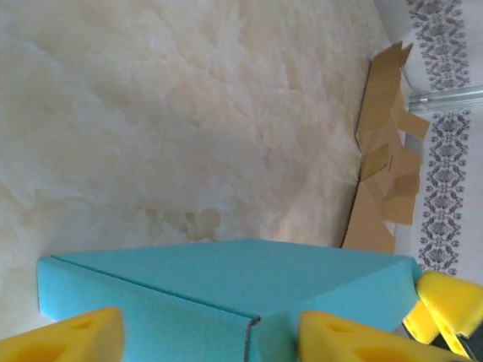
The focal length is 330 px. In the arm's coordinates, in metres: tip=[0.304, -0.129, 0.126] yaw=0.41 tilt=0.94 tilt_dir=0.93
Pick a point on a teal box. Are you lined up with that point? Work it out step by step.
Teal box: pixel (211, 310)
Spot straight below the gripper: (210, 326)
Offset right in the picture ≈ 0.000 m
Offset up in the picture ≈ 0.004 m
Picture right, in the arm's axes = (cos(yaw), sin(yaw)) = (cos(0.41), sin(0.41)) = (0.917, 0.399)
Picture up, in the arm's axes = (-sin(yaw), cos(yaw)) = (-0.399, 0.917)
Move = offset right × picture right + offset up × picture up = 0.000 × (0.917, 0.399) + 0.004 × (-0.399, 0.917) = (-0.002, 0.004) m
Target = tip + move = (0.304, -0.129) + (-0.002, 0.004) = (0.302, -0.125) m
Length of the move = √((-0.002)² + 0.004²) = 0.004 m
Lined up (within 0.02 m)? 0.004 < 0.02, so yes
